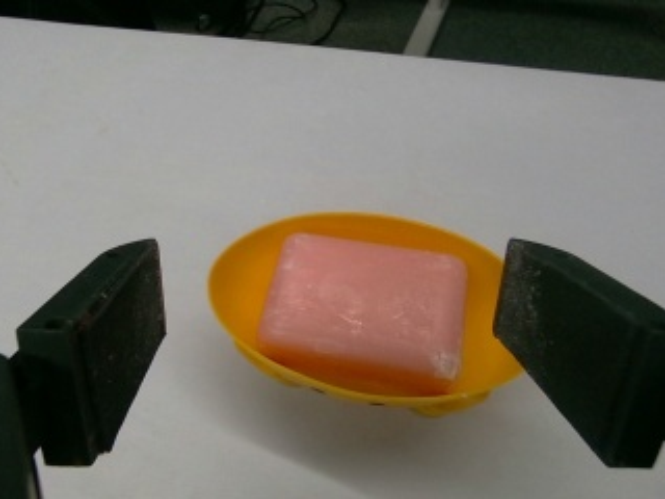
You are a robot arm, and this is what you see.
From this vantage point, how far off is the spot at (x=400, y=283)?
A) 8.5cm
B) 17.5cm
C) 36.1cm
B
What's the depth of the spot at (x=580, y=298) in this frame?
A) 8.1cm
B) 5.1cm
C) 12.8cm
A
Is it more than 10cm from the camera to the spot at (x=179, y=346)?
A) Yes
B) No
A
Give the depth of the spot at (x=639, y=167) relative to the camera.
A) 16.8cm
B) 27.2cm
B
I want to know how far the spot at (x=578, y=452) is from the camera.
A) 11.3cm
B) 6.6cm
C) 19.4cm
C
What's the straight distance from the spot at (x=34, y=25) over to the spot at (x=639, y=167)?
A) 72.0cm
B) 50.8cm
B
